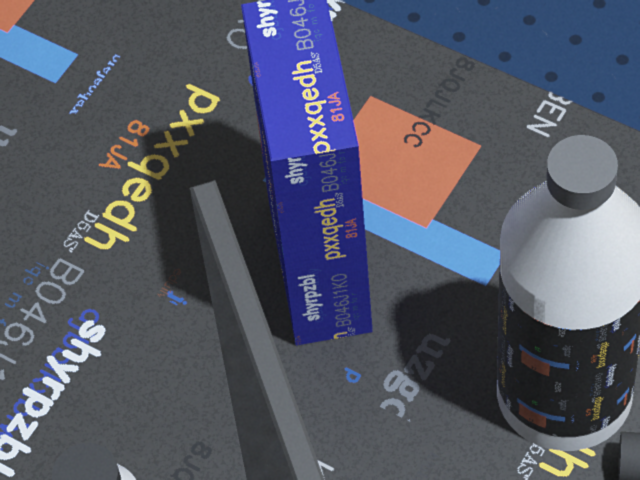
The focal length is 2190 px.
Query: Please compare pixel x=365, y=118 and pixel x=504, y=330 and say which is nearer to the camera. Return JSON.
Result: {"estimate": "pixel x=504, y=330"}
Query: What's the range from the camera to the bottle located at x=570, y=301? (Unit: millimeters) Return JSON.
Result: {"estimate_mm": 969}
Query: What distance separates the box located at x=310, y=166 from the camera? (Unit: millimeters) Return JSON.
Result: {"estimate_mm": 996}
